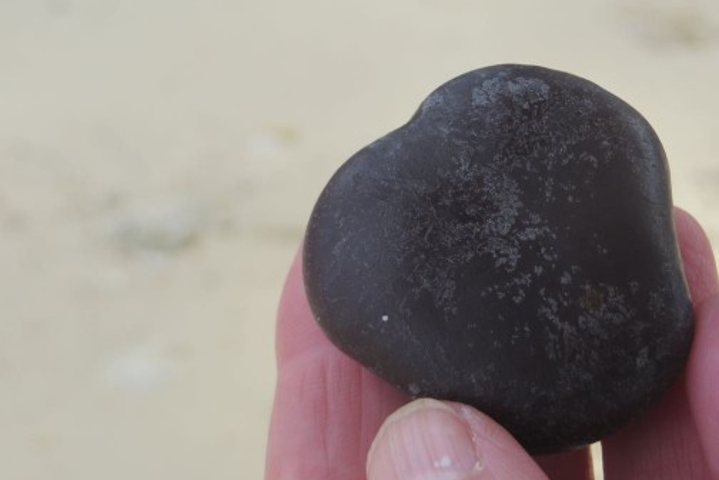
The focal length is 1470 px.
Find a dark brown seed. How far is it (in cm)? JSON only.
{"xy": [510, 256], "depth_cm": 18.1}
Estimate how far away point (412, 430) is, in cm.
17.3
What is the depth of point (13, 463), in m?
0.25
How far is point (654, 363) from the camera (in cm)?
18.2
